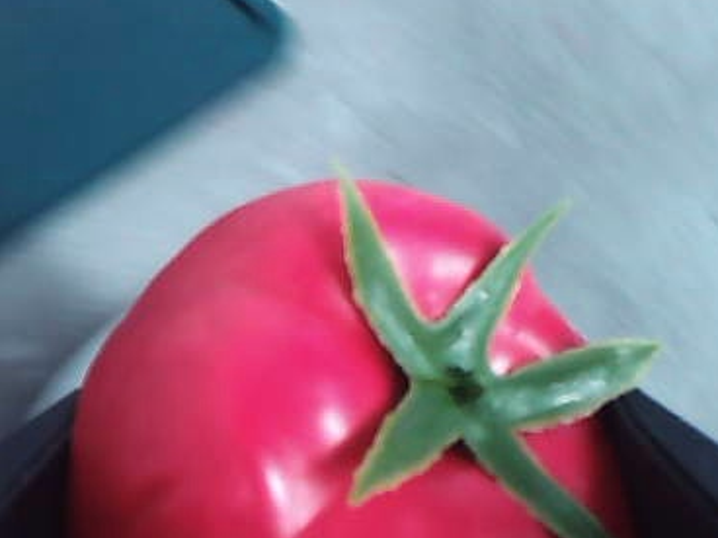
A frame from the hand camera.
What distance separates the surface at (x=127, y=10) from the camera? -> 38.6 centimeters
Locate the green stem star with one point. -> (x=469, y=383)
